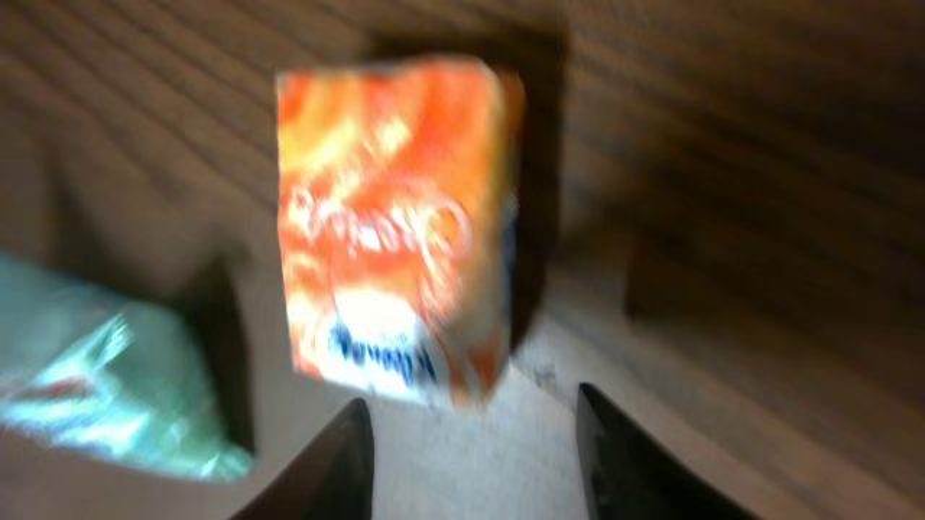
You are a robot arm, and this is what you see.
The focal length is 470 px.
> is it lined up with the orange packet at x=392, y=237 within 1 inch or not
No.
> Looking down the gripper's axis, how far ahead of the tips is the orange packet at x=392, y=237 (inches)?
About 0.9 inches.
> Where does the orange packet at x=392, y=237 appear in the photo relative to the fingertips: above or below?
Above.
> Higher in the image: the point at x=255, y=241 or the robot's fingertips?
The point at x=255, y=241.
